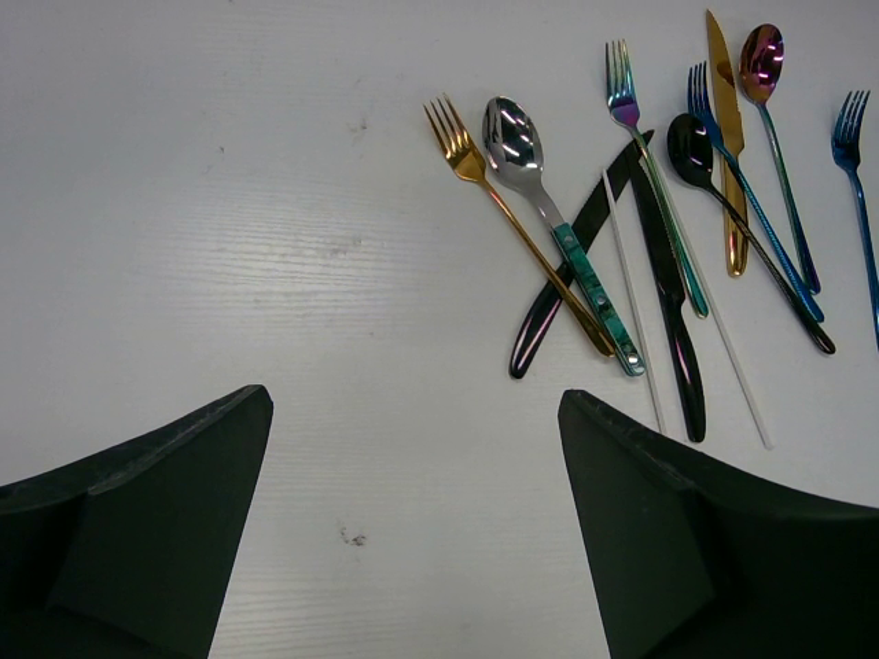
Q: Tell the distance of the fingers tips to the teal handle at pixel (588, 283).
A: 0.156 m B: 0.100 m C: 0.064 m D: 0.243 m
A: D: 0.243 m
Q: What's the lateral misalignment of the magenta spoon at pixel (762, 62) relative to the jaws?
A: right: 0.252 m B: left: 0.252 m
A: A: right: 0.252 m
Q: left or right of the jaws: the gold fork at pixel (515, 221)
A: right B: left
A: A: right
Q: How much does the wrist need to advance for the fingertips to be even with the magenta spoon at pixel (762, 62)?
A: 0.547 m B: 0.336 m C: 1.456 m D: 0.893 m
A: B: 0.336 m
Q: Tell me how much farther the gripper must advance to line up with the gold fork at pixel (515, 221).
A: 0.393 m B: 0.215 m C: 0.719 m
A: B: 0.215 m
